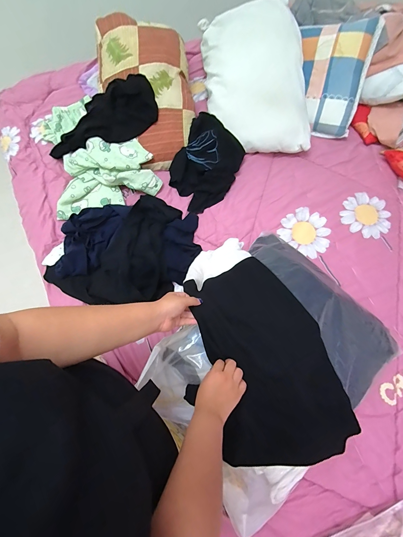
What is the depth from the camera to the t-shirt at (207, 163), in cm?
87.7
